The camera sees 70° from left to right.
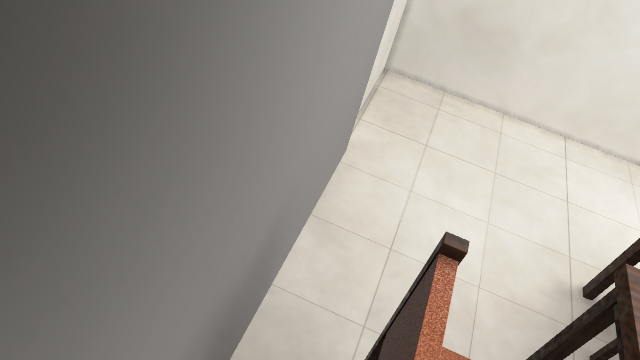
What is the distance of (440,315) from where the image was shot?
97.0cm

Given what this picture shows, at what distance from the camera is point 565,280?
2.30 m

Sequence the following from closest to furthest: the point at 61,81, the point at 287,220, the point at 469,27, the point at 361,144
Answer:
1. the point at 61,81
2. the point at 287,220
3. the point at 361,144
4. the point at 469,27

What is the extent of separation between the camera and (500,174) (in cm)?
279.9

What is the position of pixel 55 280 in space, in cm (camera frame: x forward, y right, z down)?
(44.6, -25.9, 9.8)

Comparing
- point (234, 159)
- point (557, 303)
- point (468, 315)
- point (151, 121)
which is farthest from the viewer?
point (557, 303)

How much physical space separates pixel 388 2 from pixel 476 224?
1273mm

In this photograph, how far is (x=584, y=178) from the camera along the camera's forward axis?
115.86 inches

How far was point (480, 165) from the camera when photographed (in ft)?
9.26

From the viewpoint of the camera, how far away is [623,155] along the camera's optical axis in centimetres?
317.1

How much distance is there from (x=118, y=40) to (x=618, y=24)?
311.3 cm

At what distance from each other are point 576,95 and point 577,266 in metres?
1.26

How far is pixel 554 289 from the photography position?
2247 millimetres

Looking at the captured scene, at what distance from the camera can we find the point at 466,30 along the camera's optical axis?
3.03m

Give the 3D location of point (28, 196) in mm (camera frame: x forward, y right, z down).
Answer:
(366, -234, 13)

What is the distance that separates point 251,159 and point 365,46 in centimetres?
98.7

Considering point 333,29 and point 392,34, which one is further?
point 392,34

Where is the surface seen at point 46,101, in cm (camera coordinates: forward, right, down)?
(34.4, -20.6, -5.9)

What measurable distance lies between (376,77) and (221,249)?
2.44m

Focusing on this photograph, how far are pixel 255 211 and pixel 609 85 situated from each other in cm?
279.0

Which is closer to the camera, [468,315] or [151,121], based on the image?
[151,121]

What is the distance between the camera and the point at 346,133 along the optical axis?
2270 mm

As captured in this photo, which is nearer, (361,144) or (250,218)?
(250,218)
